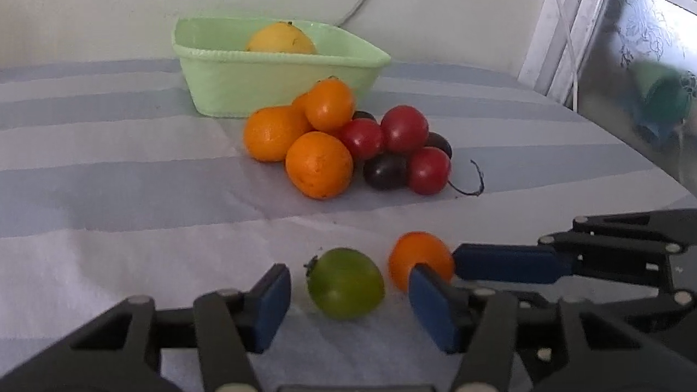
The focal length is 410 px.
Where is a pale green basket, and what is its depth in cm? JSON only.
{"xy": [281, 82], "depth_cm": 27.0}
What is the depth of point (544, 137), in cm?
38.6
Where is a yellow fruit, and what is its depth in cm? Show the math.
Pixel: (281, 39)
Edge pixels: (250, 37), (309, 37)
Span in pixels = 309 − 250 = 59 px
Actual span ≈ 4.8 cm
Depth = focal length × actual span ÷ span in pixels = 410 × 4.8 ÷ 59 = 33.4 cm
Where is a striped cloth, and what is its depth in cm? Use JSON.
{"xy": [73, 186], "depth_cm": 18.0}
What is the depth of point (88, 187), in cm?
18.3
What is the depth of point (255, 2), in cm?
42.0
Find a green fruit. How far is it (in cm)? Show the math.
Pixel: (345, 282)
Edge pixels: (329, 250), (360, 317)
Span in pixels = √((360 − 329)² + (317 − 250)²) = 74 px
Actual span ≈ 2.8 cm
Depth = focal length × actual span ÷ span in pixels = 410 × 2.8 ÷ 74 = 15.5 cm
